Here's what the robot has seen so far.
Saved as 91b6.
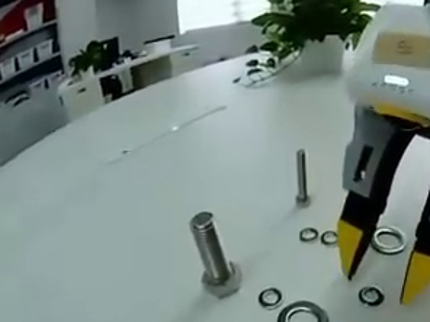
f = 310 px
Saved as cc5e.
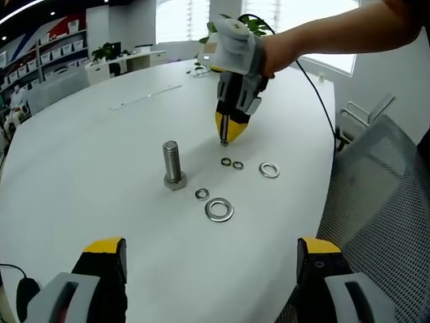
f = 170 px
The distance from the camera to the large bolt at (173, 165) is 21.8 cm.
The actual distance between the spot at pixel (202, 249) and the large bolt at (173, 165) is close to 11.0 cm.
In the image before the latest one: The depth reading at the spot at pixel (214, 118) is 64.8 cm.
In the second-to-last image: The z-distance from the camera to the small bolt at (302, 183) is 30.3 cm.
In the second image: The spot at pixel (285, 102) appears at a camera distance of 57.2 cm.
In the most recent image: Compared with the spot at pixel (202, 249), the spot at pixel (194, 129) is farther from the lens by 19.7 cm.
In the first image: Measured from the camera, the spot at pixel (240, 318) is 20.4 cm away.
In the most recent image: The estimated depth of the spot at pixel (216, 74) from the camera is 84.9 cm.
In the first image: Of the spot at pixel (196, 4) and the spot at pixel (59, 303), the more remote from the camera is the spot at pixel (196, 4).
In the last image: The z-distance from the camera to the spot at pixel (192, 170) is 26.8 cm.
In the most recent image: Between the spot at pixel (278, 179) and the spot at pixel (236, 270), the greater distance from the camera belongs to the spot at pixel (278, 179).
